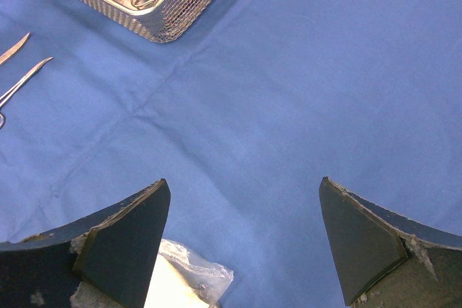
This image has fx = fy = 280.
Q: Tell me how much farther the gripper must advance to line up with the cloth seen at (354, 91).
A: 166 millimeters
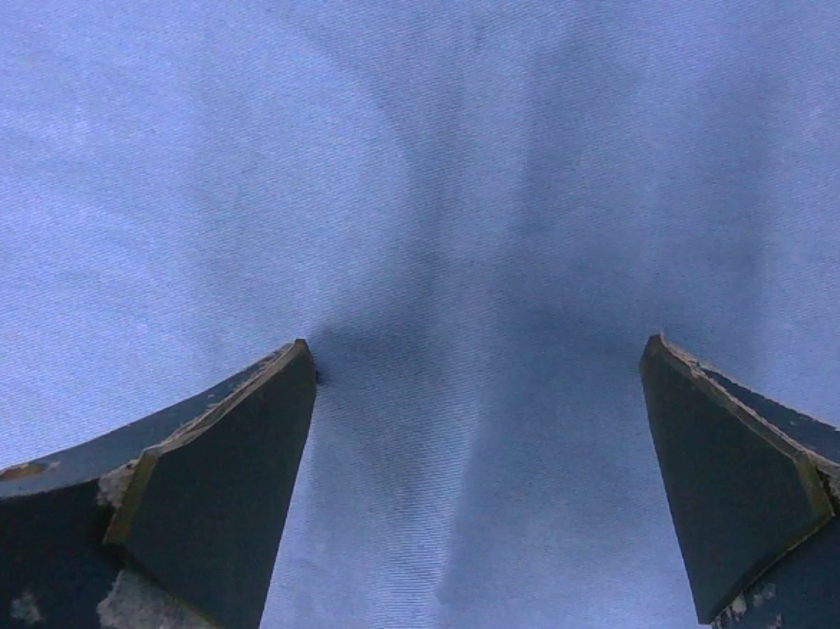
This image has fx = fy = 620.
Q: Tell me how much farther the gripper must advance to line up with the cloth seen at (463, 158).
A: 40 millimeters
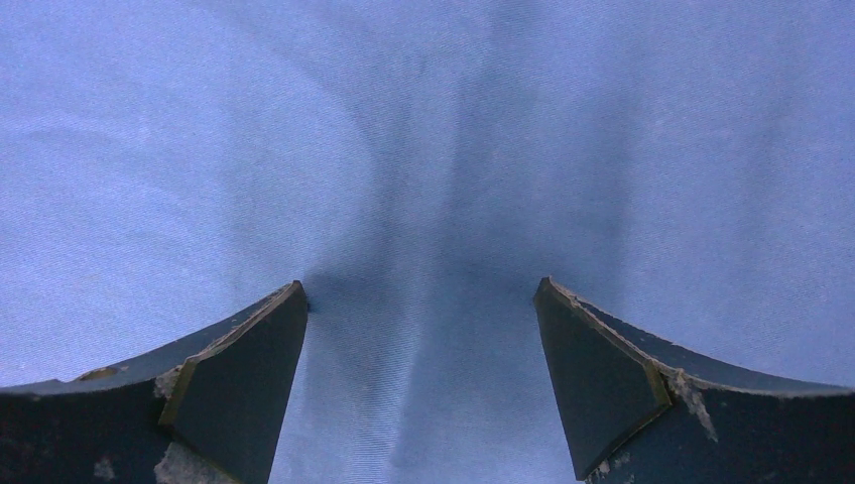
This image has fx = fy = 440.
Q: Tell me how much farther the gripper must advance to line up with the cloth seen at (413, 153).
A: 40 millimeters
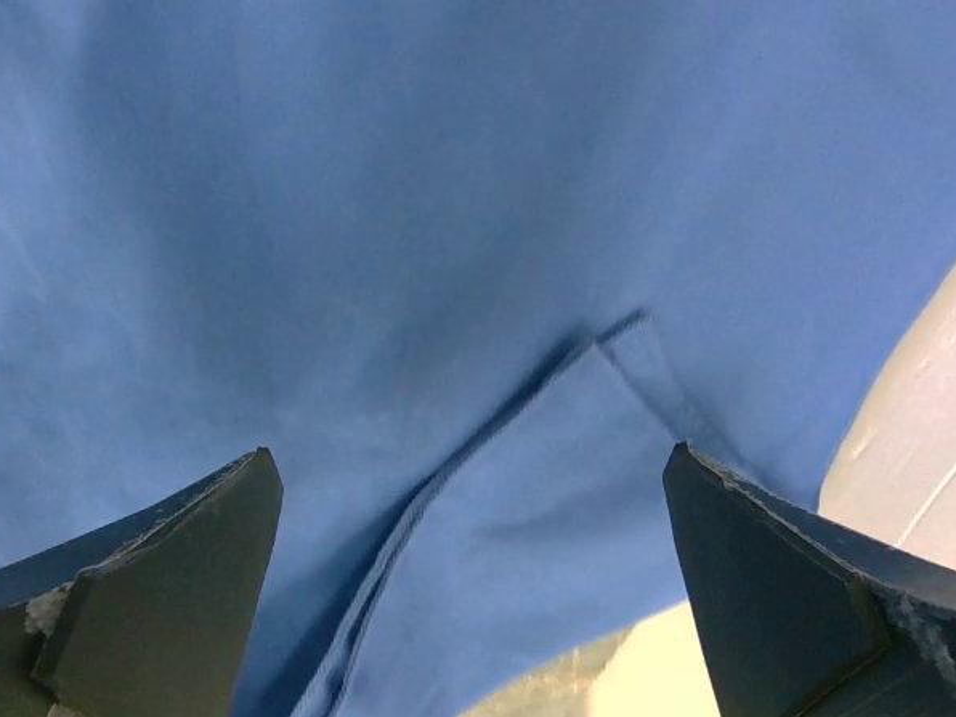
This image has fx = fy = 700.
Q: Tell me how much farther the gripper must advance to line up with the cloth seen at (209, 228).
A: 25 millimeters
